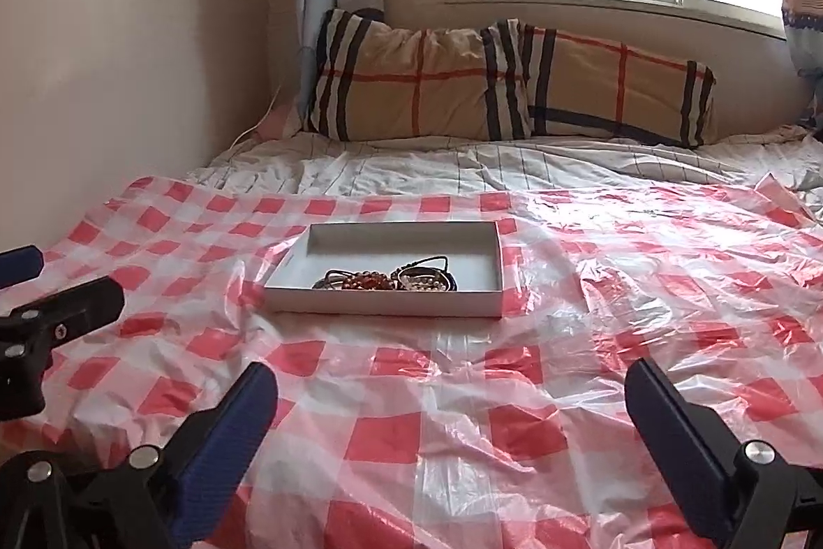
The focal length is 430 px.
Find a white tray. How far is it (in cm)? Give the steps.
Location: (327, 246)
Endpoints: (275, 269), (501, 269)
Size in pixels = 501 − 275 = 226 px
Physical size ≈ 30.7 cm
Depth = focal length × physical size ÷ size in pixels = 430 × 30.7 ÷ 226 = 58.4 cm
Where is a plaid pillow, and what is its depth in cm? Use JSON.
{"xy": [384, 82], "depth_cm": 111.5}
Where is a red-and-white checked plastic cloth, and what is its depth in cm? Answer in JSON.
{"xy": [439, 473], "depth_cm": 27.5}
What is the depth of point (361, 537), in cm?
21.8
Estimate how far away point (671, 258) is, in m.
0.56
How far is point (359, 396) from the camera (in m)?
0.37
